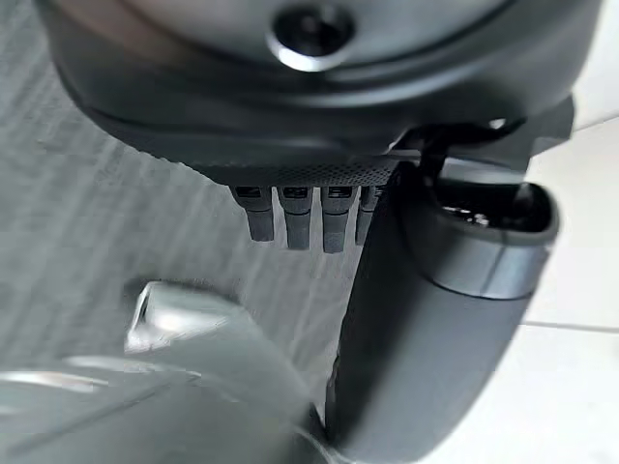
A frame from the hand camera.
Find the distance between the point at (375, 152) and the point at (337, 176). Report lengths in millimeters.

I'd say 22 millimeters.

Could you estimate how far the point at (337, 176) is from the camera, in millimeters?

About 80 millimeters.

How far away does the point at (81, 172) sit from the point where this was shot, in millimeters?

The point at (81, 172) sits about 505 millimeters away.

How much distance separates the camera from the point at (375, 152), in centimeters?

That's 6.0 centimeters.

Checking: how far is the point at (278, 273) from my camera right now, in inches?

26.2 inches, roughly.

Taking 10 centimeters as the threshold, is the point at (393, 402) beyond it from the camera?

No.

